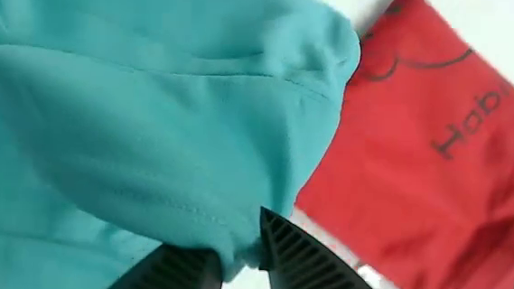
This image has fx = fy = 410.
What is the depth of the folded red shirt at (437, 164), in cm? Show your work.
True size ≈ 13.6 cm
Edges: (358, 258), (508, 81)
Size in pixels = √((508 - 358)² + (258 - 81)²) = 232 px
Distance = focal length · true size / size in pixels = 410 · 13.6 / 232 = 24.0 cm
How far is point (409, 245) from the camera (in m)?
0.24
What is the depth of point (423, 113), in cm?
22.7
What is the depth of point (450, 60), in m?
0.23
